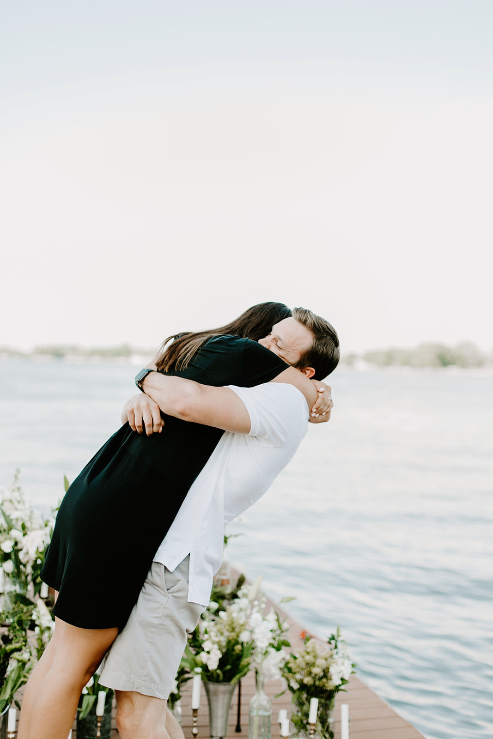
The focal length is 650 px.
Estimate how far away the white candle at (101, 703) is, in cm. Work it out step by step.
Edge pixels: (102, 690), (99, 716)
Actual size ≈ 9.6 cm
Apparent size = √((102 - 99)² + (716 - 690)²) = 26 px
Depth = focal length · actual size / apparent size = 650 · 9.6 / 26 = 240.0 cm
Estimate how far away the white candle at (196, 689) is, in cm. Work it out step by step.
Edge pixels: (197, 673), (195, 709)
Actual size ≈ 13.2 cm
Apparent size = √((197 - 195)² + (709 - 673)²) = 36 px
Depth = focal length · actual size / apparent size = 650 · 13.2 / 36 = 238.3 cm
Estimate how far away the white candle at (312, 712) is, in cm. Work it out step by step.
Edge pixels: (314, 697), (311, 724)
Actual size ≈ 10.0 cm
Apparent size = √((314 - 311)² + (724 - 697)²) = 27 px
Depth = focal length · actual size / apparent size = 650 · 10.0 / 27 = 240.7 cm
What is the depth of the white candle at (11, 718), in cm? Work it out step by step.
Edge pixels: (12, 707), (11, 732)
Actual size ≈ 8.2 cm
Apparent size = √((12 - 11)² + (732 - 707)²) = 25 px
Depth = focal length · actual size / apparent size = 650 · 8.2 / 25 = 213.2 cm
